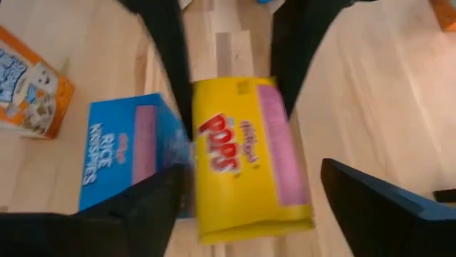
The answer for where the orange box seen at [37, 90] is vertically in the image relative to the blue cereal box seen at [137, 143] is up.
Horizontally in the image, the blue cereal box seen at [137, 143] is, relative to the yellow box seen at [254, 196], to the left.
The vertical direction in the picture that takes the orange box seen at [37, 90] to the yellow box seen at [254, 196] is down.
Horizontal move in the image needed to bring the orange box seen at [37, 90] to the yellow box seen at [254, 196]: right.
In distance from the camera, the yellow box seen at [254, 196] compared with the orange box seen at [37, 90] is closer.
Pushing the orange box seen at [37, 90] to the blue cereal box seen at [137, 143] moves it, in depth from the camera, closer
